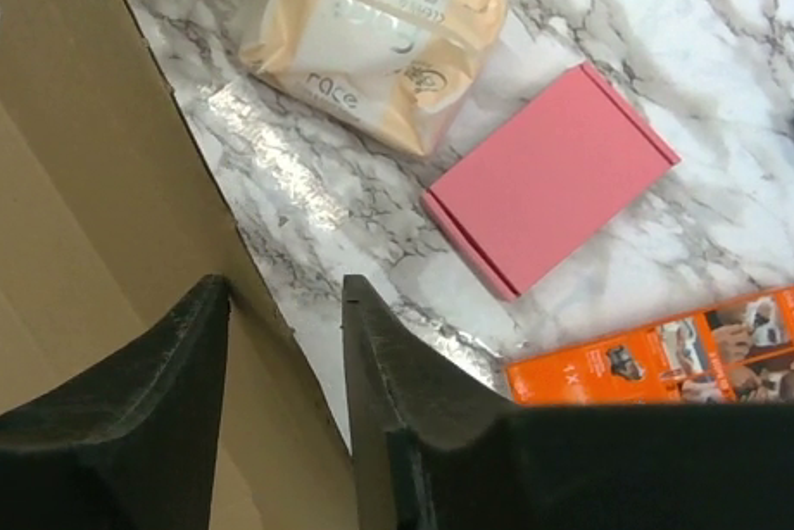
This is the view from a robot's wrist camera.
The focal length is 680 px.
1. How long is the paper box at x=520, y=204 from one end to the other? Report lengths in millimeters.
About 131 millimeters.
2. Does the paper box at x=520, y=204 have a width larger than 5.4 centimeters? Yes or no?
yes
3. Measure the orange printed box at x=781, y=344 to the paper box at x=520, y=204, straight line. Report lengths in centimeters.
I'd say 16 centimeters.
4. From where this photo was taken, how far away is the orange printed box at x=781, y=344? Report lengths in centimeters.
The orange printed box at x=781, y=344 sits about 37 centimeters away.
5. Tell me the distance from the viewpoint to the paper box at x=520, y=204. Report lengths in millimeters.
Its depth is about 391 millimeters.
